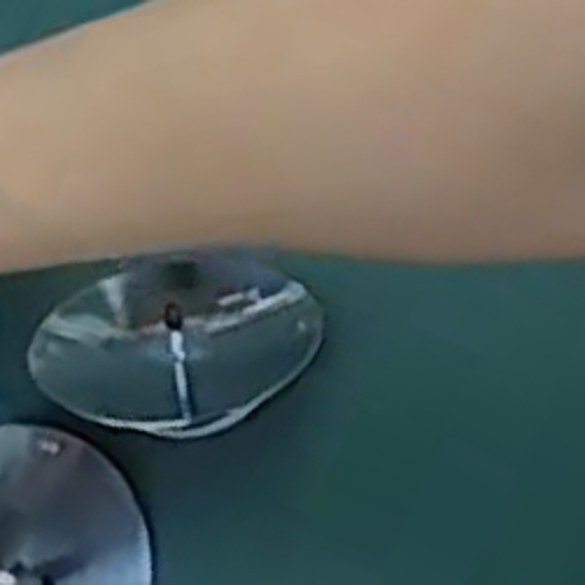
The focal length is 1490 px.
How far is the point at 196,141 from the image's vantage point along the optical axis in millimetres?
308

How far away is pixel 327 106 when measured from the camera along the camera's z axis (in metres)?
0.288

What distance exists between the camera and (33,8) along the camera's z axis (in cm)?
50.6

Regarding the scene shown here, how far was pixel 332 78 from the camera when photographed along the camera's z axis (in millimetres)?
286

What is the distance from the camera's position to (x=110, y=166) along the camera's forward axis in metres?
0.322

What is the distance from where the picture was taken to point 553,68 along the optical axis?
0.855 feet

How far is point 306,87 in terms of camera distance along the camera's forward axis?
290mm
